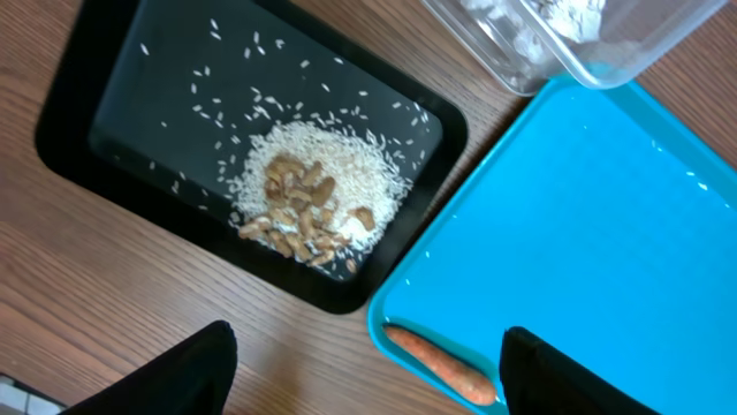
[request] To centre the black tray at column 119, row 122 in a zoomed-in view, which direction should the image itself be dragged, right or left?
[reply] right
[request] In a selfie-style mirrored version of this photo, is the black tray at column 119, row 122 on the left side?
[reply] no
